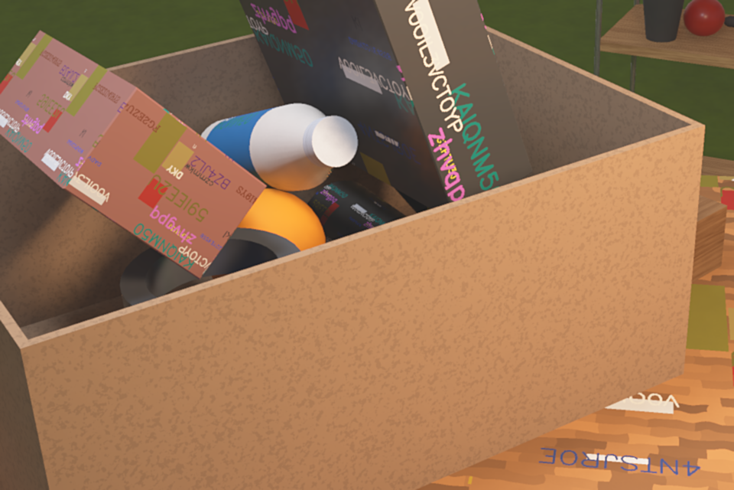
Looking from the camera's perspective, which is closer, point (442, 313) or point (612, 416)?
point (442, 313)

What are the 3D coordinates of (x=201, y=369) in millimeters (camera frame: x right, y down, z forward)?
(-79, 59, 623)

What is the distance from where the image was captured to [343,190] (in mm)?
920

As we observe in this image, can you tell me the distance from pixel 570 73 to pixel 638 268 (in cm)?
14.2

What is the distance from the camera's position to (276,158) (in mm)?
794

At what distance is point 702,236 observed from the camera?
2.971ft

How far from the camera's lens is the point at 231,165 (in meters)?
0.710

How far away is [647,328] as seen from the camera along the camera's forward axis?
0.785 meters

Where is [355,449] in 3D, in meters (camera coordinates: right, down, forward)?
(-0.006, 0.109, 0.697)

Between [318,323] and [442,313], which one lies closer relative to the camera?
[318,323]

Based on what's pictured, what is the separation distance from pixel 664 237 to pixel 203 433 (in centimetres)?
29.7

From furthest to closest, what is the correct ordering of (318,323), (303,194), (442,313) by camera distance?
(303,194) → (442,313) → (318,323)

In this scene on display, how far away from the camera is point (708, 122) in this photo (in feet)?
9.233

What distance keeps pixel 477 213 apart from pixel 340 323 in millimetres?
92

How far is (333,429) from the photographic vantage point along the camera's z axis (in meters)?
0.684

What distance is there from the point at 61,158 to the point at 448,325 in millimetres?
223

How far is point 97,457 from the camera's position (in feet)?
2.006
